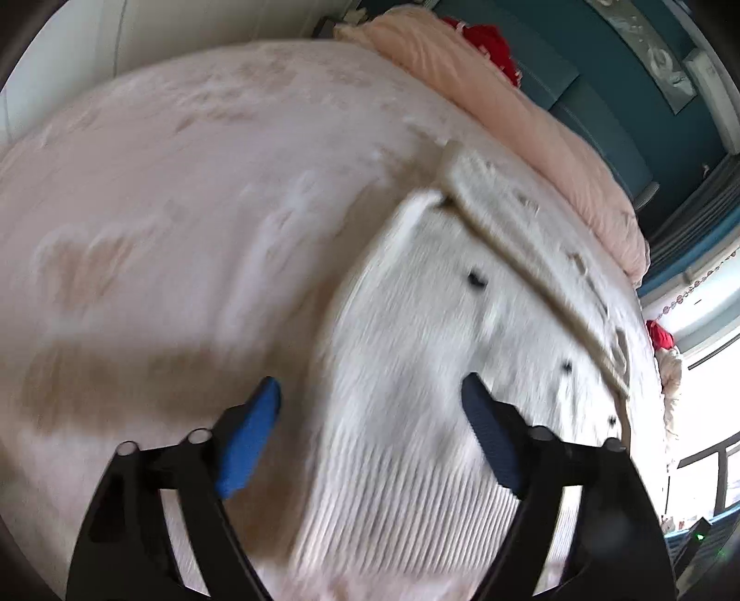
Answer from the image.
(1) Estimate the camera's range to the rolled pink duvet at (x=508, y=115). A rough figure will do.
Solution: Around 64 centimetres.
(2) Does the spot at (x=578, y=193) appear closer to the camera than the pink flowered blanket at (x=162, y=208) in this picture? (Y/N)
Solution: N.
(3) distance camera the spot at (x=238, y=444)
A rough figure will do.
Solution: Around 7 centimetres.
(4) For this image, determine the depth of the cream knitted cardigan at (x=440, y=333). A rough figure will do.
Solution: Around 17 centimetres.
(5) camera to the spot at (x=607, y=247) distance pls
A rough figure will do.
Solution: Around 93 centimetres.
(6) What's the depth of the spot at (x=259, y=368) in this frame? A rough figure will do.
Solution: Around 12 centimetres.
(7) What's the camera's distance to the spot at (x=463, y=527)? A rough figure will do.
Solution: Around 11 centimetres.
(8) Say the depth of the spot at (x=419, y=411). A rough figure will do.
Solution: Around 14 centimetres.
